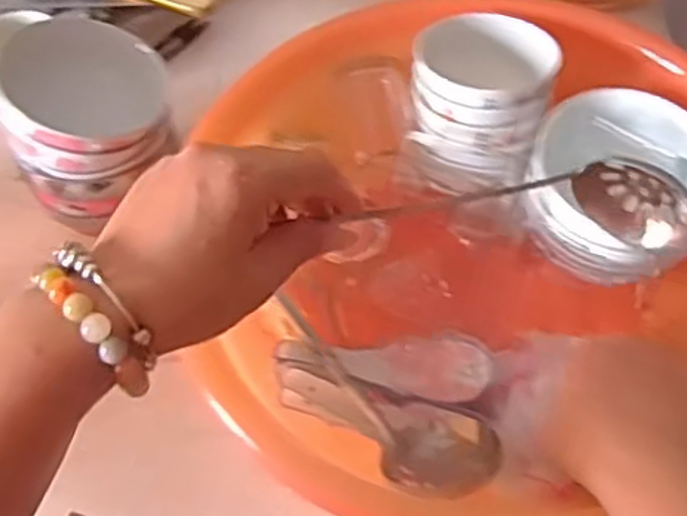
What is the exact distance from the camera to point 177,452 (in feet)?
1.84

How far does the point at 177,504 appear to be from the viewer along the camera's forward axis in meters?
0.55

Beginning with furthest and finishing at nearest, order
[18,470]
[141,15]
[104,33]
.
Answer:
[141,15]
[104,33]
[18,470]

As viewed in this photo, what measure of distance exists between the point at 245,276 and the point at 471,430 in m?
0.20

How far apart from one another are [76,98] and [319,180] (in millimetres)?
339

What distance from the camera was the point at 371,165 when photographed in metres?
0.56

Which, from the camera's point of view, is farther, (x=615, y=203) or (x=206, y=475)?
(x=206, y=475)

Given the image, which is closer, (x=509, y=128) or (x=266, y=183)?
(x=266, y=183)

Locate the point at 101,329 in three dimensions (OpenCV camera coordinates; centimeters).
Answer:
(-8.7, 2.6, 29.8)

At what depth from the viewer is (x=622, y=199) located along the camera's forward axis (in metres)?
0.46

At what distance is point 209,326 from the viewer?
0.33m

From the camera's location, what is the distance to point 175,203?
1.047ft

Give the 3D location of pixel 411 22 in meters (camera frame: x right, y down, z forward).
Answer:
(0.048, -0.166, 0.577)

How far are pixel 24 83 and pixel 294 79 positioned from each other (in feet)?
0.66

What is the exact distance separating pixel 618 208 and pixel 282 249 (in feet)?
0.70

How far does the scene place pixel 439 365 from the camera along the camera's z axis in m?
0.50

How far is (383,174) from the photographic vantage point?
22.17 inches

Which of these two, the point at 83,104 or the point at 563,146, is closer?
the point at 563,146

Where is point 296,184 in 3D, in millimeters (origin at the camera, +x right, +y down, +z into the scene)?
(-19, -30, 337)

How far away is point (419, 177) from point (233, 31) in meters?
0.32

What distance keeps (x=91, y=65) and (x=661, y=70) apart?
1.327ft

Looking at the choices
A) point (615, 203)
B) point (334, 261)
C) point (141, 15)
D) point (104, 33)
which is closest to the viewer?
point (615, 203)

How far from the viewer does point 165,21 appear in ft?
2.58
